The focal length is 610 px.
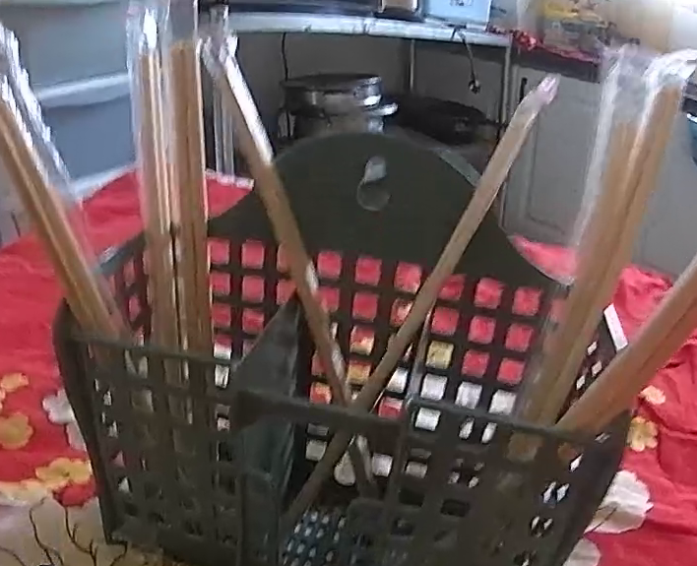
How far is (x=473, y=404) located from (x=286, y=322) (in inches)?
3.21

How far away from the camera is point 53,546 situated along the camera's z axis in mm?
205

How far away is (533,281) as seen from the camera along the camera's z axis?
211 mm

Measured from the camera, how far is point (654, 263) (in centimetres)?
175.2

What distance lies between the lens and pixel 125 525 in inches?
8.29

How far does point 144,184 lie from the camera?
224 mm

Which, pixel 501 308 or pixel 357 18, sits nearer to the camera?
pixel 501 308

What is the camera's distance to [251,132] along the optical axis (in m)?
0.208

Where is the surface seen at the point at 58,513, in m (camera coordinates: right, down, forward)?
(-0.119, 0.093, 0.215)

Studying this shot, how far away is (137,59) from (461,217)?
13.2 cm

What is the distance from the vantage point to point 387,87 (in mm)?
2018

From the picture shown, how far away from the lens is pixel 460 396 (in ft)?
0.773

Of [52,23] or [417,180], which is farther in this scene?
[52,23]

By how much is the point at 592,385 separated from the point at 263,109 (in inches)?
58.51

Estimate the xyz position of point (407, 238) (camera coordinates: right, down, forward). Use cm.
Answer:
(2.1, -1.6, 21.8)

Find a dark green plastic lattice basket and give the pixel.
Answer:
(342, 464)

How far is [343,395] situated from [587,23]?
221.5cm

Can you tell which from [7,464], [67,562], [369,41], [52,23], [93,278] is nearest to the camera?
[93,278]
